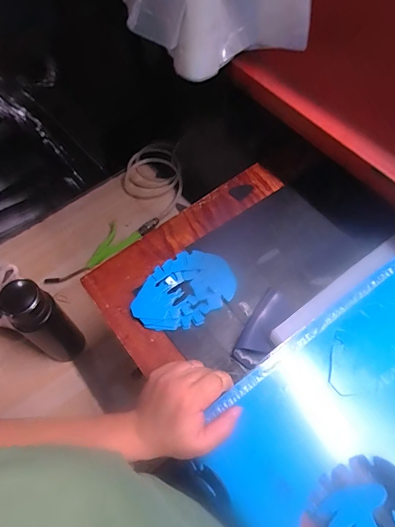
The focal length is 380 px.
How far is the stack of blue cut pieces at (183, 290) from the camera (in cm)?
49.3
